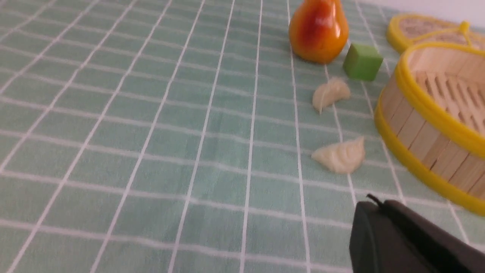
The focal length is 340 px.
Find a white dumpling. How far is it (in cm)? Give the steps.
Location: (341, 156)
Edge pixels: (320, 164), (365, 152)
Size in the image = sqrt((365 - 320)^2 + (164 - 152)^2) = 47 px
Real size ≈ 4.7 cm
Distance = focal length * real size / size in the image = 340 * 4.7 / 47 = 34.0 cm
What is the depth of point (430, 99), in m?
0.32
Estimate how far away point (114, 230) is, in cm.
23.9
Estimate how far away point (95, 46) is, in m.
0.41
